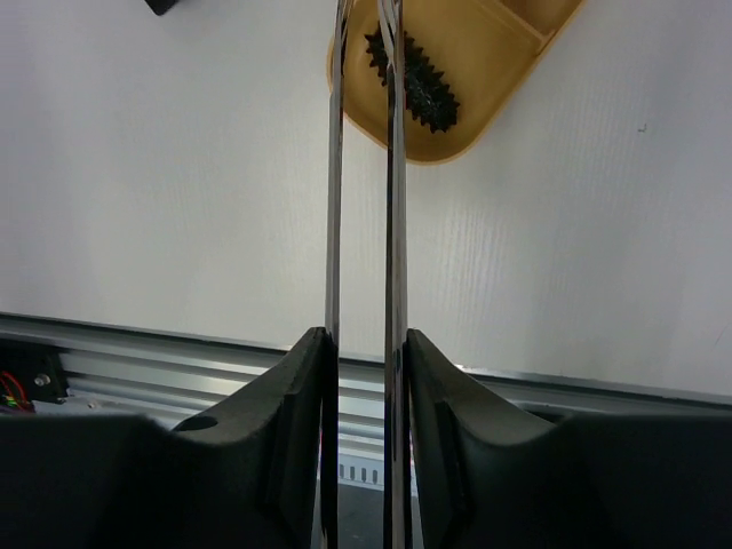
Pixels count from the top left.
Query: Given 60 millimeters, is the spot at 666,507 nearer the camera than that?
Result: Yes.
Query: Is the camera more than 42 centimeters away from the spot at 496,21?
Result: No.
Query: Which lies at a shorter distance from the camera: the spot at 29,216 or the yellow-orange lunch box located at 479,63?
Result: The yellow-orange lunch box located at 479,63.
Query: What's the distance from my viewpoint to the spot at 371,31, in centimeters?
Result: 27.2 centimeters.
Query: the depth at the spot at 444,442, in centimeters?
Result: 7.1 centimeters.
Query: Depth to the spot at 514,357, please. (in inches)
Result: 13.9 inches.
